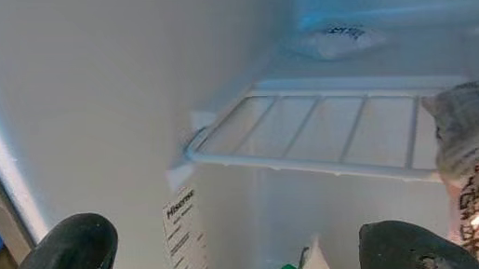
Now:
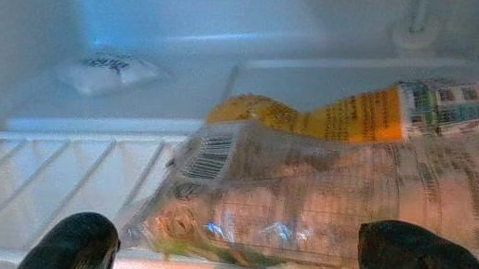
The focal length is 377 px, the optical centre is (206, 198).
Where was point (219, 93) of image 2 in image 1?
[459, 55]
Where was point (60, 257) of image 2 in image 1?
on the gripper
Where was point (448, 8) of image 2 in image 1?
out of view
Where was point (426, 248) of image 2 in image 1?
on the gripper
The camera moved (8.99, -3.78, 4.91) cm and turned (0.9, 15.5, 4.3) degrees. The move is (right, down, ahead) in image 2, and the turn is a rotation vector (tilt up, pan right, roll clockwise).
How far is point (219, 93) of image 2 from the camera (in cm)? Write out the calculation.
Match in image 1: (459, 55)
Lens distortion: small
Without the rotation = (459, 55) rotated by (-0.9, -15.5, -4.3) degrees = (321, 66)
Disparity in x = 321 - 219 = 102 px
Pixels from centre = 321 - 206 = 115 px
Depth = (focal length * move right - pixels from centre * move ahead) / disparity = (377 * 8.99 - 115 * 4.91) / 102 = (3389.23 - 564.65) / 102 = 2824.58 / 102 = 27.7 cm
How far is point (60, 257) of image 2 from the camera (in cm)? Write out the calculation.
Match in image 1: it moves with the camera, so can't triangulate
Estimated depth ≈ 7.4 cm
